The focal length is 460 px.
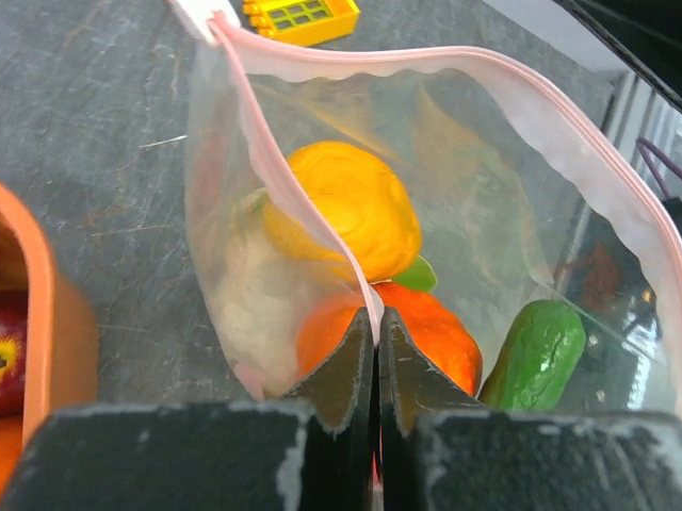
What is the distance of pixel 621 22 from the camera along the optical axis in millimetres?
112

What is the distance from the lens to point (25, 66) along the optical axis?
427mm

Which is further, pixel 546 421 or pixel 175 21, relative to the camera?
pixel 175 21

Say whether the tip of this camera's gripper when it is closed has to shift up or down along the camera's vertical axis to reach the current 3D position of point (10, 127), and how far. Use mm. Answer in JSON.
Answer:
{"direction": "up", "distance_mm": 126}

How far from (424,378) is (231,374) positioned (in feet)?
1.064

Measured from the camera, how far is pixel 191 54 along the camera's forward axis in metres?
0.463

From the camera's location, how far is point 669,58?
0.112 metres

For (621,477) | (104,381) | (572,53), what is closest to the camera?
(621,477)

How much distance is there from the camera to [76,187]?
40.5cm

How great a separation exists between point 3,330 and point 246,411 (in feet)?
0.977

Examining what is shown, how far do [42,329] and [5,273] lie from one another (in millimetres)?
131

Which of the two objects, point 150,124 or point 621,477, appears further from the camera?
point 150,124

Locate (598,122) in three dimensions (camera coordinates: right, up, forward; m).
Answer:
(0.324, 0.167, 0.550)

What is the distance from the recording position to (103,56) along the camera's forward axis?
444mm

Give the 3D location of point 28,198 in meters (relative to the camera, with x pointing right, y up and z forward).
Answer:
(-0.252, 0.046, 0.395)

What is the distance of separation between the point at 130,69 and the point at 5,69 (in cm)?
9.7

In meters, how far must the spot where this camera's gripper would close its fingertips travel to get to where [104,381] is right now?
0.300

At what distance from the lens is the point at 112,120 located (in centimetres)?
42.8

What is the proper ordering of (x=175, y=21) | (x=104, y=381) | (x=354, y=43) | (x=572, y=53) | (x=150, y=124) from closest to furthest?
(x=104, y=381)
(x=150, y=124)
(x=175, y=21)
(x=354, y=43)
(x=572, y=53)

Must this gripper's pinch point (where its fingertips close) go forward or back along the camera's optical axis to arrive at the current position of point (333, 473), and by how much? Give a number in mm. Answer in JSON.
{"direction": "back", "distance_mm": 100}

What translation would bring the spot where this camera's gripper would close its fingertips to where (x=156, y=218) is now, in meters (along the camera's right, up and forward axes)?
(-0.169, 0.051, 0.261)

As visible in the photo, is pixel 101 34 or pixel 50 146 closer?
pixel 50 146

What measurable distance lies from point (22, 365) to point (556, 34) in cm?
65.0

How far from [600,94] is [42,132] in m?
0.619

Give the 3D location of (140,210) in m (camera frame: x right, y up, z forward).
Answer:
(-0.170, 0.039, 0.409)

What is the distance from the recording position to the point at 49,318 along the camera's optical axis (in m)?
0.218

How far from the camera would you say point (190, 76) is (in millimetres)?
456
